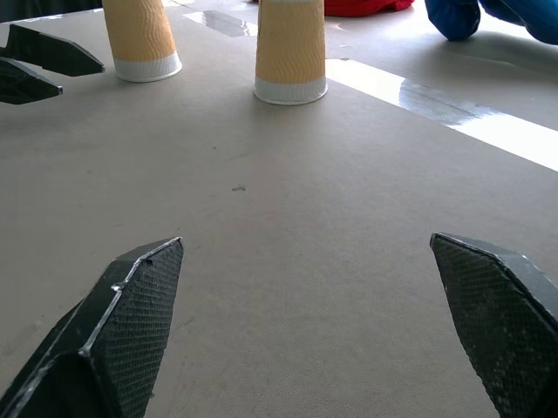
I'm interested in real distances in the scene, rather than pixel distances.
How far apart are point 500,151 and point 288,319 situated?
7.64 inches

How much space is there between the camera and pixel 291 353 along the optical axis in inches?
5.37

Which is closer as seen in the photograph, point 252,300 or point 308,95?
point 252,300

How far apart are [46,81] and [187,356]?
0.861 ft

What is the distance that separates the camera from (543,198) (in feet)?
0.64

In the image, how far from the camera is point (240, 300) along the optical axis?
0.15 metres

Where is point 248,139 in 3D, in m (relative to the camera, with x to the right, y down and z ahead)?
(-0.019, -0.052, 0.258)

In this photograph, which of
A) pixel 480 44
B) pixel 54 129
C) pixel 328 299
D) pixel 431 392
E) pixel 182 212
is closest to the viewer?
pixel 431 392

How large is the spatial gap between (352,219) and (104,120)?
0.731ft

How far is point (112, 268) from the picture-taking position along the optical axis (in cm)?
7.4

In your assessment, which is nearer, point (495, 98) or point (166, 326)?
point (166, 326)

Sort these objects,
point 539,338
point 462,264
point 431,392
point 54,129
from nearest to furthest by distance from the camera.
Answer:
point 539,338 → point 462,264 → point 431,392 → point 54,129

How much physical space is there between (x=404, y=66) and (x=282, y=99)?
15.7cm

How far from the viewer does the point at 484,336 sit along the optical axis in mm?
76

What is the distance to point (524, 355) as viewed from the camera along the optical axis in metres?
0.07

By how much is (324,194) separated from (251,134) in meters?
0.09

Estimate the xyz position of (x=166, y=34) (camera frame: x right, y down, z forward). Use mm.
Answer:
(-104, -170, 333)

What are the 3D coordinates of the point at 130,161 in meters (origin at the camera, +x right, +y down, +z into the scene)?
(-0.099, -0.033, 0.239)

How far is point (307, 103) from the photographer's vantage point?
293mm

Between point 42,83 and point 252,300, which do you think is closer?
point 252,300

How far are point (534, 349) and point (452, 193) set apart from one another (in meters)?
0.15

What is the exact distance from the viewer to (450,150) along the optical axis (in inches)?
9.32

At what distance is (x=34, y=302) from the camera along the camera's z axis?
15.8cm
